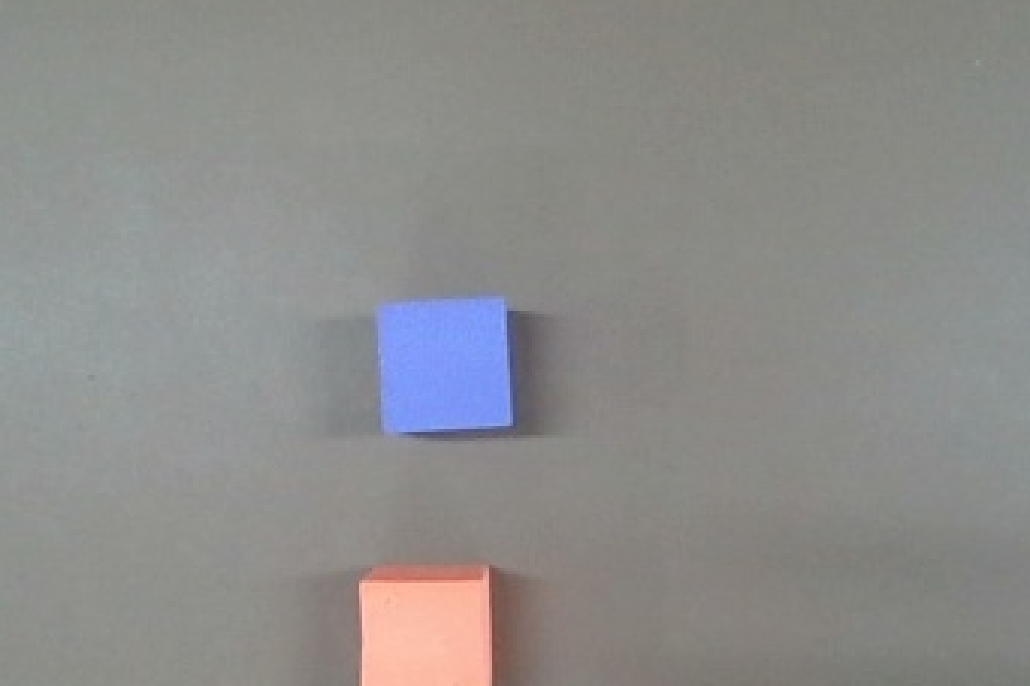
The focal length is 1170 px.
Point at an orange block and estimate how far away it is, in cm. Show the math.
Position in the image: (427, 614)
Endpoints: (363, 637), (490, 637)
Apparent size = 490 − 363 = 127 px
Physical size ≈ 6.0 cm
Distance = focal length × physical size / apparent size = 1170 × 6.0 / 127 = 55.3 cm
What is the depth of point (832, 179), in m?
0.598
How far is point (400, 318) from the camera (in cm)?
54.7
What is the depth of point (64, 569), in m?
0.613
